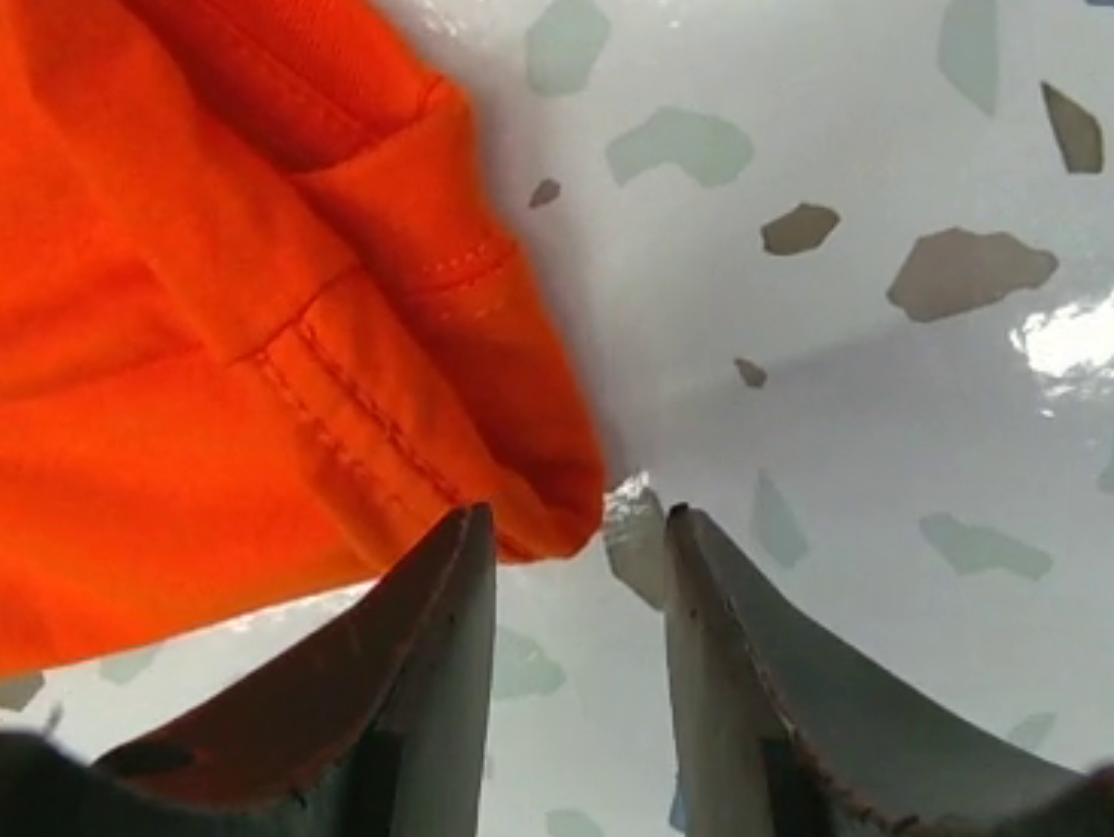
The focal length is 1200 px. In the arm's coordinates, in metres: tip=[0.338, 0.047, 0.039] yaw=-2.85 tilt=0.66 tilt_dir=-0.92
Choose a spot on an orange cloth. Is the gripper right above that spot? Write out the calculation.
Orange cloth: at (65, 302)
Spot straight below the gripper: (631, 465)
Error right in the picture ≈ -0.084 m
Error up in the picture ≈ 0.023 m
Picture right, in the arm's axes = (cos(yaw), sin(yaw)) = (cos(-2.85), sin(-2.85)) = (-0.958, -0.287)
Picture up, in the arm's axes = (-sin(yaw), cos(yaw)) = (0.287, -0.958)
Move = error right × picture right + error up × picture up = -0.084 × (-0.958, -0.287) + 0.023 × (0.287, -0.958) = (0.087, 0.002) m
Target = tip + move = (0.338, 0.047) + (0.087, 0.002) = (0.425, 0.049) m
Distance to move = √(0.087² + 0.002²) = 0.087 m
Lined up (within 0.02 m)? 0.087 ≥ 0.02, so no
